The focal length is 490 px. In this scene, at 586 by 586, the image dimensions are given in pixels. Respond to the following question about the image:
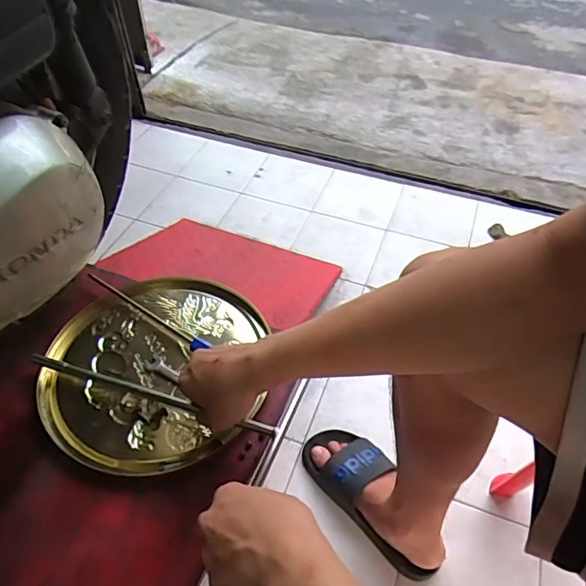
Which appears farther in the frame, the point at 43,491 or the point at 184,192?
the point at 184,192

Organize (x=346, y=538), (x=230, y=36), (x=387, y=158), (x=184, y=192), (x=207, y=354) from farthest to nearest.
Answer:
(x=230, y=36) → (x=387, y=158) → (x=184, y=192) → (x=346, y=538) → (x=207, y=354)

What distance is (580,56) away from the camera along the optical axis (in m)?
2.240

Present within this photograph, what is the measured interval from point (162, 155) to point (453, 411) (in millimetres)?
1185

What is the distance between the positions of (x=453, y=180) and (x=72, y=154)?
1231mm

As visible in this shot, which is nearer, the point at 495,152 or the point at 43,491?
the point at 43,491

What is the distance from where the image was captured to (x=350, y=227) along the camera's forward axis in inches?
49.03

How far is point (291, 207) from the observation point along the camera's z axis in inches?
50.69

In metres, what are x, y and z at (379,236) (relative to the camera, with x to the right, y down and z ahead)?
(0.214, -0.139, 1.217)

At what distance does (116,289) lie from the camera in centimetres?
64.5

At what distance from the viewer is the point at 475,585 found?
72.2 centimetres

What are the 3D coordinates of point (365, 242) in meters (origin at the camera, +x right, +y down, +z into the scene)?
(0.178, -0.123, 1.207)

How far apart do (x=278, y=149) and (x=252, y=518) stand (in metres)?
1.300

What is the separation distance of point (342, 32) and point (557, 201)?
1.632 m

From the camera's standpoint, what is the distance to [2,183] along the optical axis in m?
0.363

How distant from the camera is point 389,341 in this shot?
1.220ft

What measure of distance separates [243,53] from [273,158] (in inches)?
36.68

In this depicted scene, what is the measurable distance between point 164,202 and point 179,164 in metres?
0.160

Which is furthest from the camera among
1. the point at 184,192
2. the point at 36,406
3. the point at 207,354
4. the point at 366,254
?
the point at 184,192

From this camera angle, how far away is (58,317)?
0.629 m

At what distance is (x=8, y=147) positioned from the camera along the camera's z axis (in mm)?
353

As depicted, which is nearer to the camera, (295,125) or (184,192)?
(184,192)

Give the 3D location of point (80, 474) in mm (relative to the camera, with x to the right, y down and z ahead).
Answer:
(-212, 181, 491)
